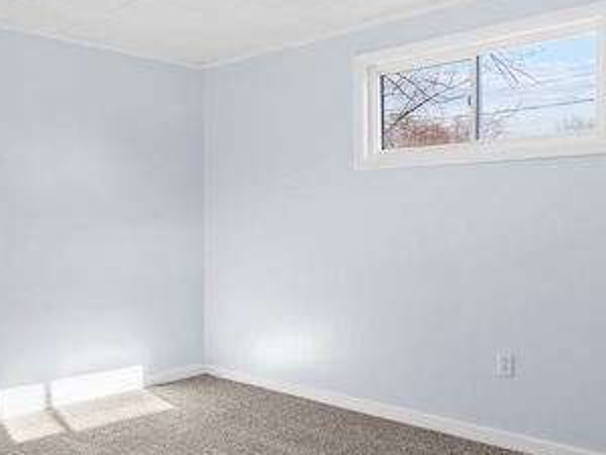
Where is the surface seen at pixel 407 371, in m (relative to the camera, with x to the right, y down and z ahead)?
(0.58, 0.83, 4.05)

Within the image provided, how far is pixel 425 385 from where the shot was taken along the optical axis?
13.1ft

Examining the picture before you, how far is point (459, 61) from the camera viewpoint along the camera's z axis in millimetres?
4024

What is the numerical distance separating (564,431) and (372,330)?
1.13 meters

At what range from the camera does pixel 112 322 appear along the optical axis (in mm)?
4388

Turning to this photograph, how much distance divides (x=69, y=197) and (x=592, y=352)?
3.01 meters

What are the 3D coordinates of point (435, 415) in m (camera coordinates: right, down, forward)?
(0.71, 1.05, 3.94)

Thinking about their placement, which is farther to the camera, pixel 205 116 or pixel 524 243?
pixel 205 116

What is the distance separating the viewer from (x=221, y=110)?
4.98m

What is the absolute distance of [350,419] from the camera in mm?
4033

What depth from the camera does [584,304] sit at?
3.47 meters

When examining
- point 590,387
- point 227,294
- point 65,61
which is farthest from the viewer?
point 227,294

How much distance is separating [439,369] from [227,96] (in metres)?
2.40

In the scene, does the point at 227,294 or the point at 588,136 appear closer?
the point at 588,136

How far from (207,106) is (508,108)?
219cm

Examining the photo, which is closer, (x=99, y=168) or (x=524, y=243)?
(x=524, y=243)

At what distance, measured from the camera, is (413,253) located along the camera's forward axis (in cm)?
404

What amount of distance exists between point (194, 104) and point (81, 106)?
3.33 feet

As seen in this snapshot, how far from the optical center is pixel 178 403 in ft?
13.8

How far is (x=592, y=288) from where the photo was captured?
11.3 ft

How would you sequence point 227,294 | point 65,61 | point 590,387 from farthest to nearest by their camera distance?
point 227,294
point 65,61
point 590,387

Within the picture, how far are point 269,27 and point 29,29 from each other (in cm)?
146

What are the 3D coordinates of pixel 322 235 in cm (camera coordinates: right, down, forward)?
(10, 5, 443)
